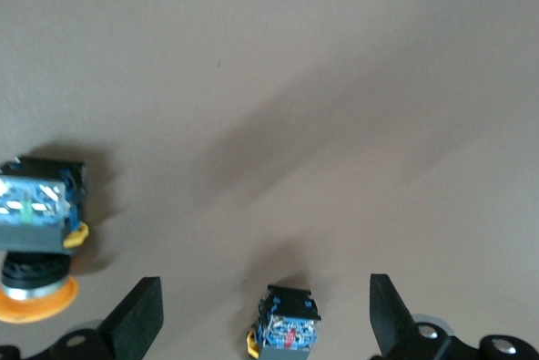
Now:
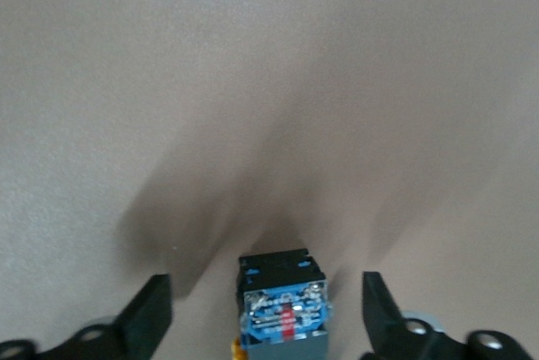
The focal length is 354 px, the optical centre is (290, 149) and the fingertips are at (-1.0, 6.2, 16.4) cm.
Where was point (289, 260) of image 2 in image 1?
[299, 298]
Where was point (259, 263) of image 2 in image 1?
[281, 295]
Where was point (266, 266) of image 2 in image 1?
[285, 299]
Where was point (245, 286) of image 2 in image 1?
[272, 309]
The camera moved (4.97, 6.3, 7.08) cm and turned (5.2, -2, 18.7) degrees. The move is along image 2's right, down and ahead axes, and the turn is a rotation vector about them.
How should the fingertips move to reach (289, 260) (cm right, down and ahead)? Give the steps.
In image 1: (299, 298)
Lens distortion: small
Corrected for the turn = (299, 298) rotated by (-5.2, 2, -18.7) degrees = (367, 324)
Shift in x = 367 - 289 = 78 px
Pixels from centre = 367 - 290 = 77 px
Depth = (focal length * move right - pixels from centre * move ahead) / shift = (354 * 4.97 - 77 * 7.08) / 78 = (1759.38 - 545.16) / 78 = 1214.22 / 78 = 15.6 cm
Right of the camera = (x - centre x) * depth / focal length = (289 - 290) * 15.6 / 354 = 0.0 cm
Down from the camera = (y - centre y) * depth / focal length = (260 - 149) * 15.6 / 354 = 4.9 cm
Offset = (right, down, depth) - fingertips = (0.0, 4.9, 15.6) - (-1.0, 6.2, 16.4) = (1.0, -1.3, -0.8) cm
Between the fingers? maybe
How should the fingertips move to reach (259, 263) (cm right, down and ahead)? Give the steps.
In image 1: (281, 295)
Lens distortion: small
Corrected for the turn = (281, 295) rotated by (-5.2, 2, -18.7) degrees = (348, 327)
Shift in x = 348 - 259 = 89 px
Pixels from centre = 348 - 290 = 58 px
Depth = (focal length * move right - pixels from centre * move ahead) / shift = (354 * 4.97 - 58 * 7.08) / 89 = (1759.38 - 410.64) / 89 = 1348.74 / 89 = 15.2 cm
Right of the camera = (x - centre x) * depth / focal length = (259 - 290) * 15.2 / 354 = -1.3 cm
Down from the camera = (y - centre y) * depth / focal length = (263 - 149) * 15.2 / 354 = 4.9 cm
Offset = (right, down, depth) - fingertips = (-1.3, 4.9, 15.2) - (-1.0, 6.2, 16.4) = (-0.3, -1.3, -1.2) cm
Between the fingers? maybe
